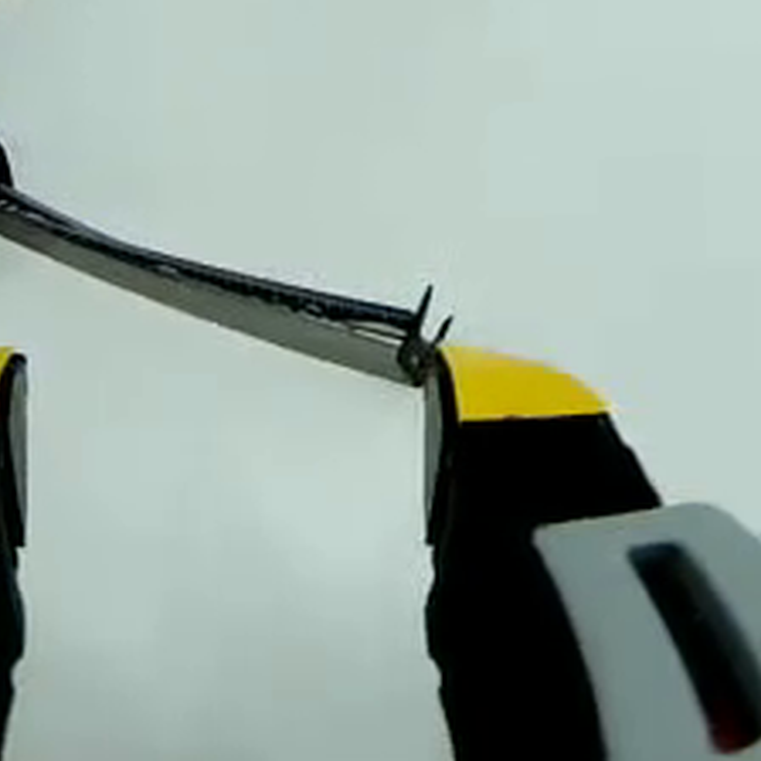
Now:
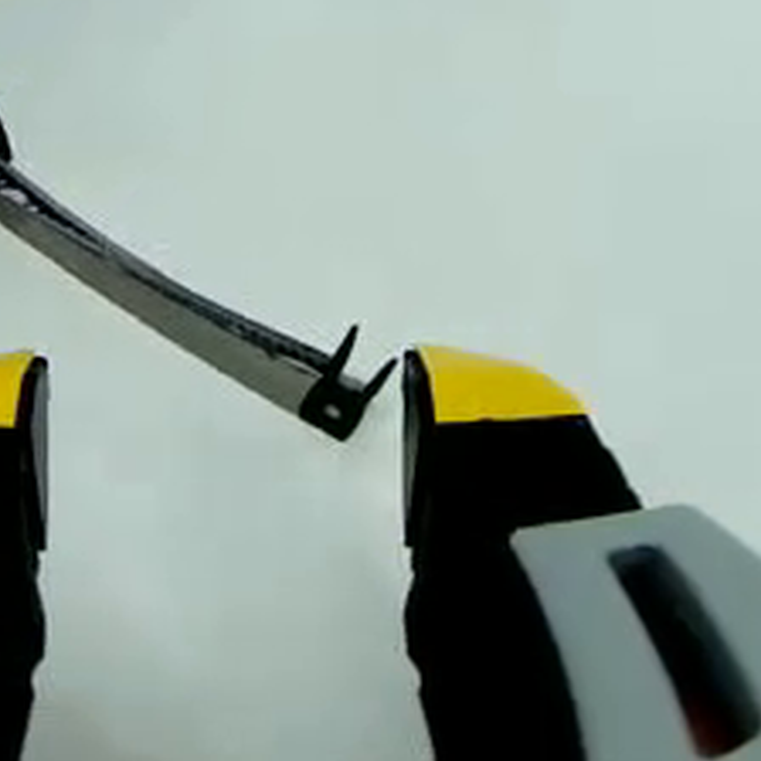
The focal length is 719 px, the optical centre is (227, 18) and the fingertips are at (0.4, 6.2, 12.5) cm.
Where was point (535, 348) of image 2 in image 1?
[547, 349]
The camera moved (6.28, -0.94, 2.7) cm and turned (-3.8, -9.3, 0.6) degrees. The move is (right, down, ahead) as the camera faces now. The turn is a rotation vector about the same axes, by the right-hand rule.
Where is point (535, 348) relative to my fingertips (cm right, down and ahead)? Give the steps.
In image 1: (547, 349)
Lens distortion: too large to triangulate
Depth by eye ≈ 15.8 cm
Right of the camera ≈ 7.9 cm
Down from the camera ≈ 8.4 cm
From the fingertips = (right, down, depth) - fingertips = (7.9, 8.4, 15.8) - (0.4, 6.2, 12.5) = (7.5, 2.2, 3.3) cm
Between the fingers? no
